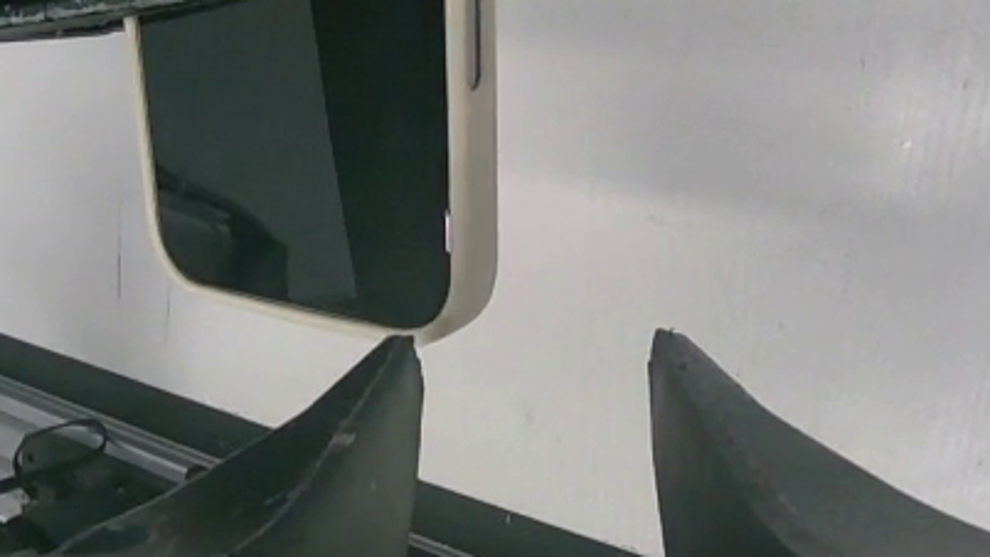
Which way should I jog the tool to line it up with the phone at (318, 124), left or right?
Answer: Left
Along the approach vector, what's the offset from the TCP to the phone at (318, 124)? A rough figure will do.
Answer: 4 centimetres
